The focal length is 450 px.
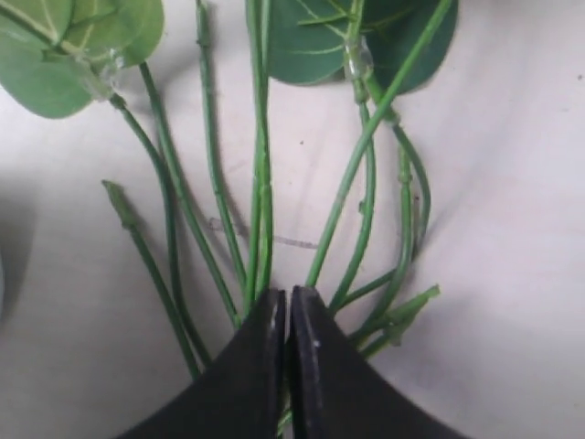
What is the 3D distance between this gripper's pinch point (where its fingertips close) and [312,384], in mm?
47

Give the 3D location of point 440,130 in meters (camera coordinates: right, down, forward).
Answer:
(0.052, -0.024, 0.158)

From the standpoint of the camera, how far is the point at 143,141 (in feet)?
0.524

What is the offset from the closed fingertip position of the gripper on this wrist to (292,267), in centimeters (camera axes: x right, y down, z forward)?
(0.1, -0.8, 3.9)

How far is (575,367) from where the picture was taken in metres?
0.156

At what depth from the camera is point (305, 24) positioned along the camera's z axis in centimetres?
15.2

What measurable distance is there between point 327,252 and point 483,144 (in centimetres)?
6.6

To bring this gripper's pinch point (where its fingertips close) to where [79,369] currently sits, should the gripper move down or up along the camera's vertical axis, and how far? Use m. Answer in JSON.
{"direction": "down", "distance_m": 0.028}

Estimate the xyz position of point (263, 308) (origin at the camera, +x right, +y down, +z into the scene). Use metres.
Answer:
(-0.006, 0.025, 0.101)

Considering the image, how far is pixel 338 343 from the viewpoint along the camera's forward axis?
8.8 centimetres

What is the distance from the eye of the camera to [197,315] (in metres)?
0.160

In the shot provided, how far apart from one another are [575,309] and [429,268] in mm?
51

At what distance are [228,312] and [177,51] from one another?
94 mm

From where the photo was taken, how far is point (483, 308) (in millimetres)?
157

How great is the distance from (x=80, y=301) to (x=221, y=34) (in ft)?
0.353

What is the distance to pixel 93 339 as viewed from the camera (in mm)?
161

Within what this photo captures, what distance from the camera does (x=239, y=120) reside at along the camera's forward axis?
161 mm

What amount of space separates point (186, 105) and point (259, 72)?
2.8cm

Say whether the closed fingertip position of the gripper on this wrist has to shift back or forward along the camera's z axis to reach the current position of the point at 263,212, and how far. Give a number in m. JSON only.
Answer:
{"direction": "forward", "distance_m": 0.037}

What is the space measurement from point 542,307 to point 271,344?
0.115 m

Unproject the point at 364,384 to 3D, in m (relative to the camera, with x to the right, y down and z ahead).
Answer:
(0.012, 0.030, 0.074)

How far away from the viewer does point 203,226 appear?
0.160 metres
